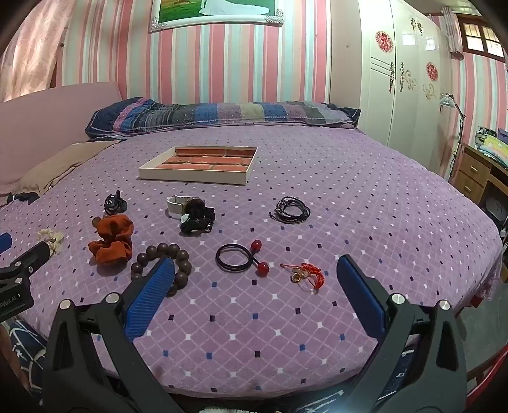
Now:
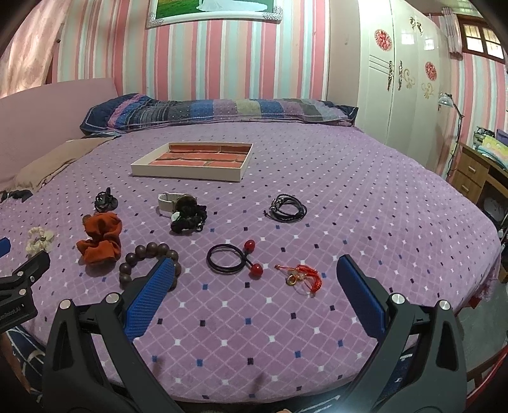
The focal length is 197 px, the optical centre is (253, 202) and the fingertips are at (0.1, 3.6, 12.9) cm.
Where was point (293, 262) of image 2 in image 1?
[297, 261]
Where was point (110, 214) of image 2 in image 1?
[122, 216]
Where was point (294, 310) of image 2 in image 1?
[298, 306]
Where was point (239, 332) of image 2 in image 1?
[246, 326]
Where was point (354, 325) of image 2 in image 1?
[355, 320]
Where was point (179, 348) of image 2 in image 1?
[190, 343]
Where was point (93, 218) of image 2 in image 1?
[105, 220]
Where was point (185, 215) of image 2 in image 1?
[193, 217]
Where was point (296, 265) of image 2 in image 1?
[300, 263]
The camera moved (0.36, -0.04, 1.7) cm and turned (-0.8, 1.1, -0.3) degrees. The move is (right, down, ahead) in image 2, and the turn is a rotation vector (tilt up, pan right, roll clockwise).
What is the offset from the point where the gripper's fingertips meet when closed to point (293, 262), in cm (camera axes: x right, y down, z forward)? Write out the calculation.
In image 1: (297, 261)
Lens distortion: small
Corrected for the turn = (297, 261) rotated by (0.8, -1.1, 0.3) degrees = (293, 258)
Shift in y = 258 - 262 = -4 px, too small to triangulate
Depth ~ 26.3 cm
Right of the camera ~ 5.5 cm
Down from the camera ~ 8.5 cm
Offset = (right, down, depth) - fingertips = (5.5, 8.5, 26.3) - (0.1, 3.6, 12.9) = (5.4, 4.9, 13.4) cm
Between the fingers? no
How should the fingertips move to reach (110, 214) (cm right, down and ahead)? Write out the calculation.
In image 1: (122, 216)
Lens distortion: too large to triangulate
Depth ~ 23.8 cm
Right of the camera ~ -21.5 cm
Down from the camera ~ 1.9 cm
Offset = (right, down, depth) - fingertips = (-21.5, 1.9, 23.8) - (0.1, 3.6, 12.9) = (-21.6, -1.7, 10.9) cm
Between the fingers? no
